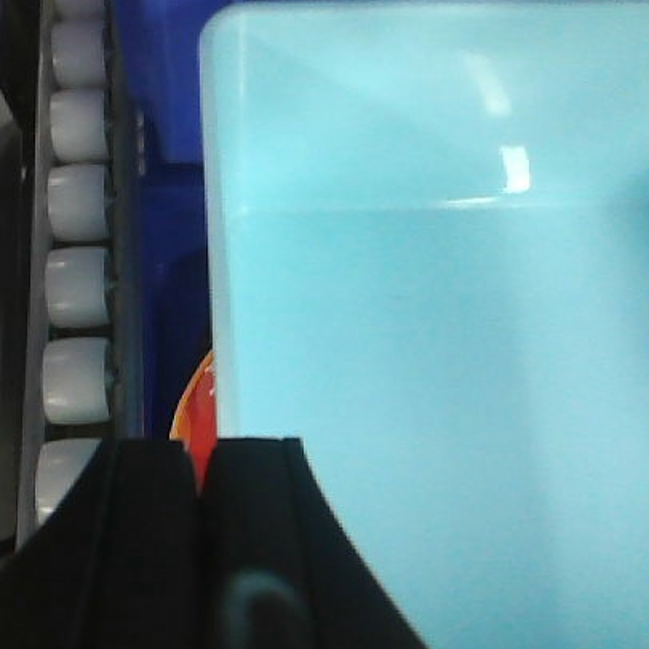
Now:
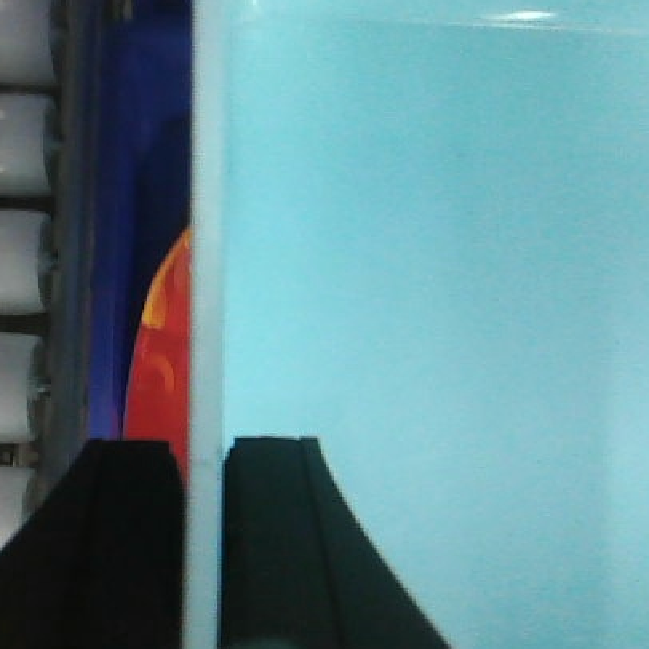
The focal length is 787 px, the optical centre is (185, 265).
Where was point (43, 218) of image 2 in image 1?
[105, 342]
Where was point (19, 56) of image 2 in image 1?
[80, 219]
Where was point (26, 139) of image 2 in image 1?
[88, 282]
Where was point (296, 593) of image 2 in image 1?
on the gripper
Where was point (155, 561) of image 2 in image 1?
on the gripper
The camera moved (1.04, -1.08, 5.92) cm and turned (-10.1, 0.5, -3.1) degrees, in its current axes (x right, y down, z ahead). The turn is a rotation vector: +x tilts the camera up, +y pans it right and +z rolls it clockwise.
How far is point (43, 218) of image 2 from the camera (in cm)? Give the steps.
Match in image 1: (105, 342)
Lens distortion: small
Corrected for the turn = (105, 342) rotated by (10.1, -0.5, 3.1) degrees = (98, 198)
Disparity in x = 98 - 43 = 55 px
Pixels from centre = 98 - 185 = -87 px
Depth = (focal length × move right - pixels from centre × move ahead) / disparity = (787 × 1.04 - (-87) × 5.92) / 55 = (818.48 - (-515.04)) / 55 = 1333.52 / 55 = 24.2 cm
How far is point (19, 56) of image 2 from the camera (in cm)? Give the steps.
Match in image 1: (80, 219)
Lens distortion: small
Corrected for the turn = (80, 219) rotated by (10.1, -0.5, 3.1) degrees = (77, 71)
Disparity in x = 77 - 19 = 58 px
Pixels from centre = 77 - 185 = -108 px
Depth = (focal length × move right - pixels from centre × move ahead) / disparity = (787 × 1.04 - (-108) × 5.92) / 58 = (818.48 - (-639.36)) / 58 = 1457.84 / 58 = 25.1 cm
